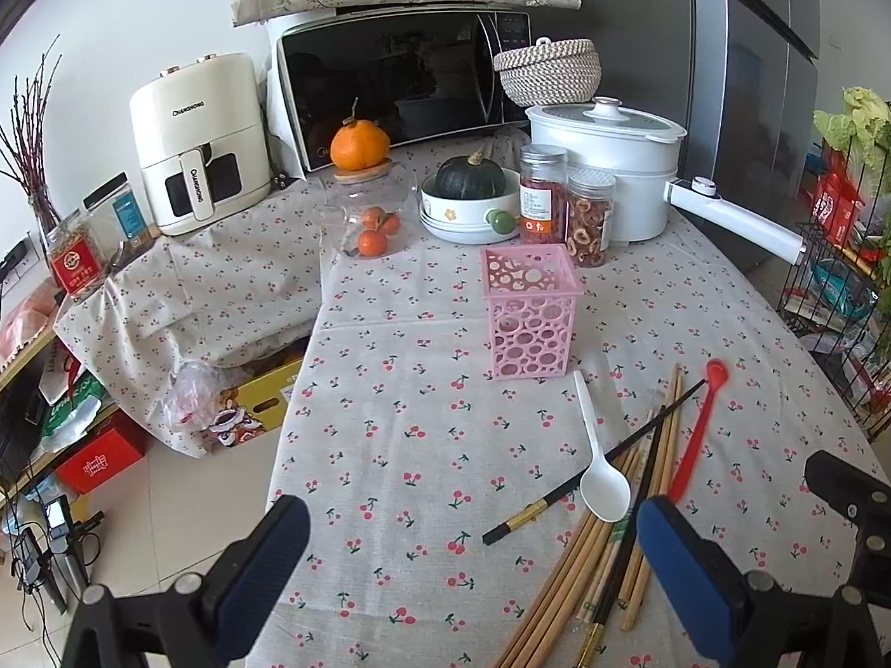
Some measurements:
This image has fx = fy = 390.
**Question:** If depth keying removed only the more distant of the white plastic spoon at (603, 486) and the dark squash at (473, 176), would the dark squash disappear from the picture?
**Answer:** yes

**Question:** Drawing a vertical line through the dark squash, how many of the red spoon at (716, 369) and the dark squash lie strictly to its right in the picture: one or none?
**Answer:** one

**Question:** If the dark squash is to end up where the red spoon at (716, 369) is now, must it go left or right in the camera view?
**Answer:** right

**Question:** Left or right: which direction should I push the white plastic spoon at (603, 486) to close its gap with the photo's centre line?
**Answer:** left

